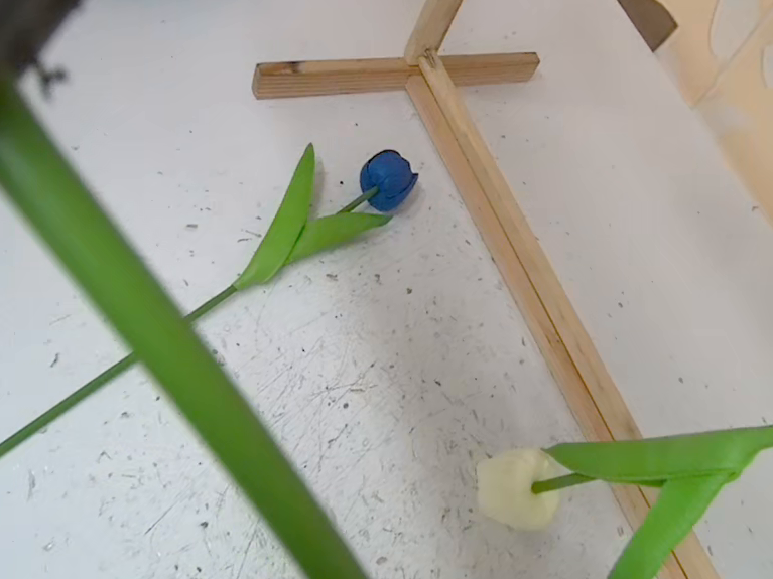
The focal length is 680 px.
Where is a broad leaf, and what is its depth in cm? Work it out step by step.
Position in the image: (291, 216)
Edge pixels: (254, 284), (315, 170)
Apparent size = √((315 − 254)² + (284 − 170)²) = 129 px
Physical size ≈ 8.7 cm
Distance from the camera = focal length × physical size ÷ apparent size = 680 × 8.7 ÷ 129 = 45.9 cm
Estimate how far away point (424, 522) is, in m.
0.398
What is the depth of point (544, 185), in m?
0.587
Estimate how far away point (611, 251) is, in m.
0.577
